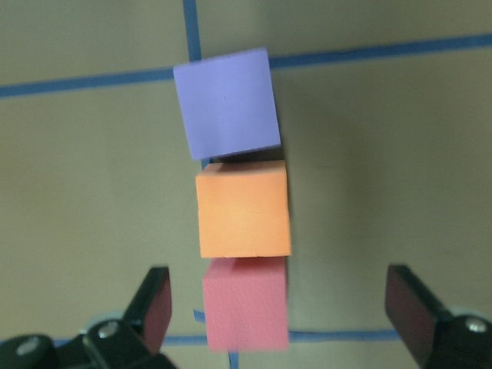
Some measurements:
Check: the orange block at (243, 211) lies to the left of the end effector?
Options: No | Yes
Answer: Yes
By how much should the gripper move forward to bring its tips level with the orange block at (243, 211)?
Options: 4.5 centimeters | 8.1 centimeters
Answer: 8.1 centimeters
